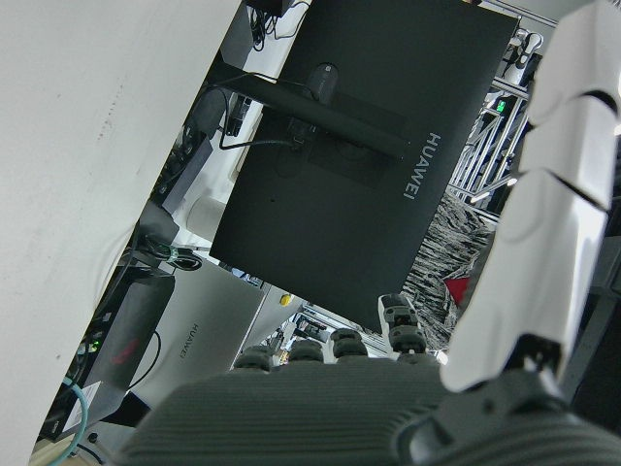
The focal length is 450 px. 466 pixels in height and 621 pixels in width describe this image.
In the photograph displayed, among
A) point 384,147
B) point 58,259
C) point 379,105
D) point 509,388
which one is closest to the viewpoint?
point 509,388

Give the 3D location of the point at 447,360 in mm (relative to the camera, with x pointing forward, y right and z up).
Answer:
(85, 26, -24)

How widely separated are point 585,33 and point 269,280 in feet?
2.171

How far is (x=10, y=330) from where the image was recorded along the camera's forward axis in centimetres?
40.6

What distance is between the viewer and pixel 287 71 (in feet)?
2.392

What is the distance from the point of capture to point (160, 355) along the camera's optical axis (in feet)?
2.954

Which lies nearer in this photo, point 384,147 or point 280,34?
point 384,147

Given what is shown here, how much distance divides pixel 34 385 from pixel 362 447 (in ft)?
1.700

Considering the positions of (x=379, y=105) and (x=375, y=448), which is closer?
(x=375, y=448)

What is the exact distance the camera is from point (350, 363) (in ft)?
0.363

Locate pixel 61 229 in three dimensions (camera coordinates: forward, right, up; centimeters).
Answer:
(41.4, -23.0, 0.6)

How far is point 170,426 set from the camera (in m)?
0.090

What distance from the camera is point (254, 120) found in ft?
3.278

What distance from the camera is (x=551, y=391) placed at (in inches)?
2.75

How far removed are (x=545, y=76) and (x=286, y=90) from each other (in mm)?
576

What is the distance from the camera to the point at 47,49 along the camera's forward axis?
31.5 cm

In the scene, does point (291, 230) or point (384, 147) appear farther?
point (291, 230)

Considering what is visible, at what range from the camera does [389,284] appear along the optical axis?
699 millimetres

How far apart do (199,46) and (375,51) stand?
31.5 centimetres

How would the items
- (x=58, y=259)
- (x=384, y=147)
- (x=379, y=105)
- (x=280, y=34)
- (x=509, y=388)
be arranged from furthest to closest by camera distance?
(x=280, y=34) → (x=379, y=105) → (x=384, y=147) → (x=58, y=259) → (x=509, y=388)

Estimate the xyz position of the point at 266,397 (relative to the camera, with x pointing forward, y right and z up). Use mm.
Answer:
(95, -10, -34)

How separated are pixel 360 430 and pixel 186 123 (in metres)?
0.668

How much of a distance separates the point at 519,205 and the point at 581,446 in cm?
4.1
